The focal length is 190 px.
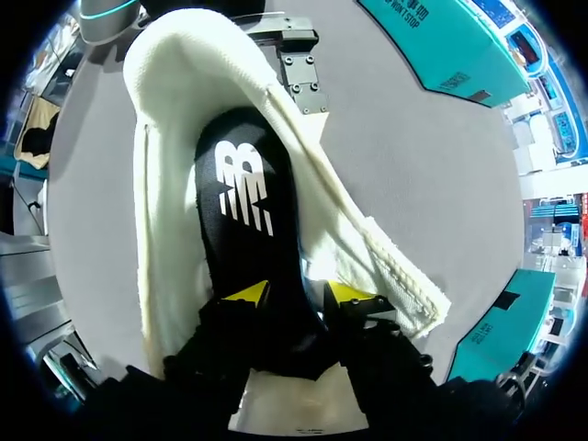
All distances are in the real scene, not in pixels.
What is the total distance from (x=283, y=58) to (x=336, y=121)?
8.3cm

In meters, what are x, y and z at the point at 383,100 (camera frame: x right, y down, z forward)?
(0.096, -0.123, 0.173)

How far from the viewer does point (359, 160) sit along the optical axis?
16.5cm

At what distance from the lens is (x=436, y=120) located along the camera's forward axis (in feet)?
0.604

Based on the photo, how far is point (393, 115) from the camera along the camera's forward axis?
6.84 inches

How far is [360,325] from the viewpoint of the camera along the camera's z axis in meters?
0.071

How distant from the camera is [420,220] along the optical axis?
172 millimetres

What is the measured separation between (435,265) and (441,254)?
0.015 m

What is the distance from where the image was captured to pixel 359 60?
173 millimetres

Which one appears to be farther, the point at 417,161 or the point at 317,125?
the point at 417,161

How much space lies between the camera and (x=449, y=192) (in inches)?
7.12

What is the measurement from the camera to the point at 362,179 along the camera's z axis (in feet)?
0.541

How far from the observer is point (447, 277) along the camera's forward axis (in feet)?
0.580

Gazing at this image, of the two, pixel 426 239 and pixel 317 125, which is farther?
pixel 426 239

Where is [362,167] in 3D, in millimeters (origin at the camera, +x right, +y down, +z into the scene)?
(60, -40, 165)

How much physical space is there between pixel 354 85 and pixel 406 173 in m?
0.107

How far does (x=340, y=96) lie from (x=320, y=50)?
7.4 centimetres

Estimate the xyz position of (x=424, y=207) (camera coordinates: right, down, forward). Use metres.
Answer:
(0.136, -0.005, 0.174)

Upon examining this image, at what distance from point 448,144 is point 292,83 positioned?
0.218m

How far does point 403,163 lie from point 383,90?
0.090m
